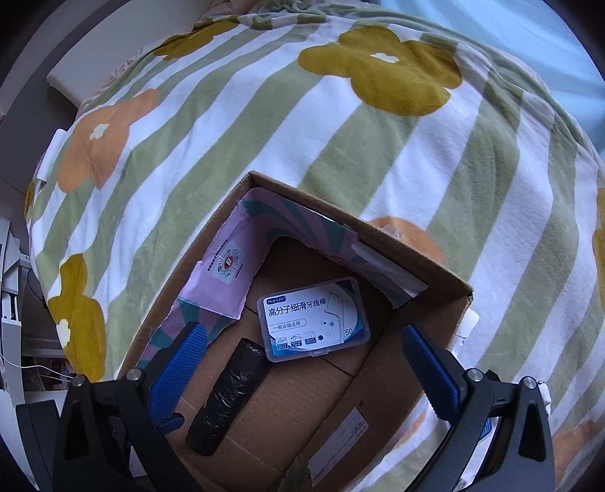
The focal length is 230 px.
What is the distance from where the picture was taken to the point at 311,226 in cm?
14.5

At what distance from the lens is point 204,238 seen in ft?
0.415

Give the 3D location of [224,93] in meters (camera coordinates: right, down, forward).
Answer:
(-0.108, -0.225, 0.245)

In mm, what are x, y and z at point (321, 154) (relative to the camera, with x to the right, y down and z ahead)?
(18, -99, 207)

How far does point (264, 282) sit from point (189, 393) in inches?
5.57

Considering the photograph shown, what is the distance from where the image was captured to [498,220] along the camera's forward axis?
6.56 inches

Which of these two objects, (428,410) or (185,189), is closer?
(428,410)

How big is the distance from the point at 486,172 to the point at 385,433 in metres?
0.245

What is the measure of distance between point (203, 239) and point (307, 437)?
7.21 inches

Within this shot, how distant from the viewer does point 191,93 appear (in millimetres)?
261

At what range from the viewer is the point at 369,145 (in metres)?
0.201

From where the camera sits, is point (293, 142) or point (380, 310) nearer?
point (380, 310)

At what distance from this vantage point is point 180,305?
0.130 m

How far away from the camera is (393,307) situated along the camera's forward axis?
17.0 cm

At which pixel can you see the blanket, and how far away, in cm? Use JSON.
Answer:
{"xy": [265, 125], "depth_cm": 22.4}

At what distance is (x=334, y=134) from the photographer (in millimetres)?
207

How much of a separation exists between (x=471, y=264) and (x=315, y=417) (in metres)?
0.195

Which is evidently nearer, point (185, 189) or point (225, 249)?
point (225, 249)
